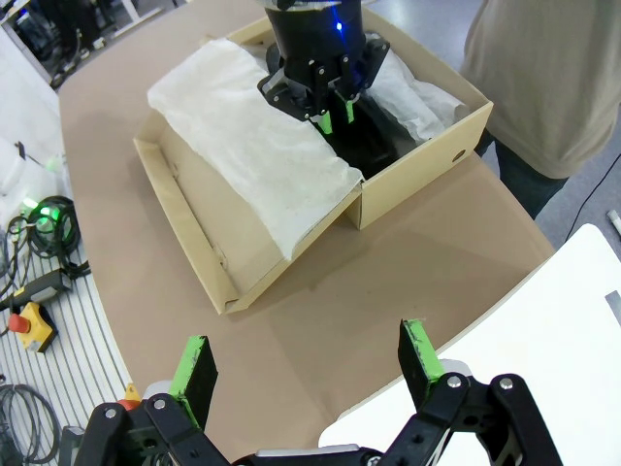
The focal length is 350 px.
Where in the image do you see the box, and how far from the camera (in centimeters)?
[417, 165], 38.0 centimeters

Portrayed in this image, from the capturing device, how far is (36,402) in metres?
0.534

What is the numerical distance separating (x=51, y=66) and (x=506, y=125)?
130.24 inches

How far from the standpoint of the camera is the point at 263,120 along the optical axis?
0.402 metres

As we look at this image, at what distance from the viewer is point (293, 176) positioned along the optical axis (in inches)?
15.03

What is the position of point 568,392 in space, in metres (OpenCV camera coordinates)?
(0.335, 0.199, 0.339)

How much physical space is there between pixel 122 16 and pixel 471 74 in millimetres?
2946

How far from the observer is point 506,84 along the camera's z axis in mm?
511

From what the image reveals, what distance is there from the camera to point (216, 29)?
650 millimetres

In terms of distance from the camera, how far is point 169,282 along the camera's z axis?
18.09 inches

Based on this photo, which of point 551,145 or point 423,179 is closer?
point 423,179

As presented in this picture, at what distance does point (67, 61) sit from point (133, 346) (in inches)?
115.17

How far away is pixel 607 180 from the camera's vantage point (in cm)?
128.5

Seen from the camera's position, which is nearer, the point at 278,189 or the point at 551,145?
the point at 278,189

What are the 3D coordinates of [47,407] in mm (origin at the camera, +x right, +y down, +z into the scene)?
(-554, 351, 526)

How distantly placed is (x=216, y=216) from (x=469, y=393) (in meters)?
0.442

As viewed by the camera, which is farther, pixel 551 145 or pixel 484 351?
pixel 551 145

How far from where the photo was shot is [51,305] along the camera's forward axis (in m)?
0.613
